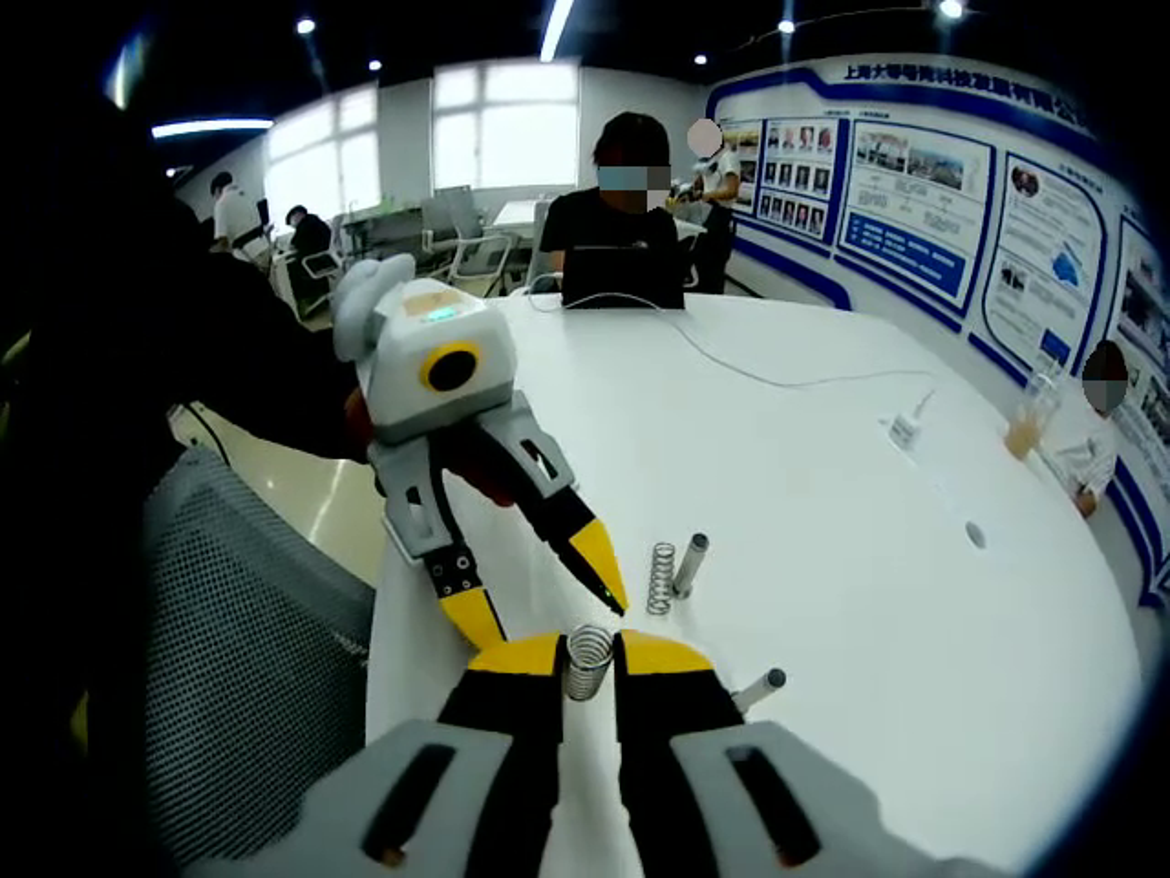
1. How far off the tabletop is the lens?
It's 0.232 m up.
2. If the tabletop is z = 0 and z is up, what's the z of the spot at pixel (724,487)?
Its height is 0.000 m.
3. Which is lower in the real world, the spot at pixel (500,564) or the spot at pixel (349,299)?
The spot at pixel (500,564) is lower.
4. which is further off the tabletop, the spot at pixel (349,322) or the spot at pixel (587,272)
It's the spot at pixel (349,322).
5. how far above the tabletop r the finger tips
The tips are 0.104 m up.
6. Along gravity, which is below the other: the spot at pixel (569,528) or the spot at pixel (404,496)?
It's the spot at pixel (569,528).
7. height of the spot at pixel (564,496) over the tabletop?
Its height is 0.092 m.
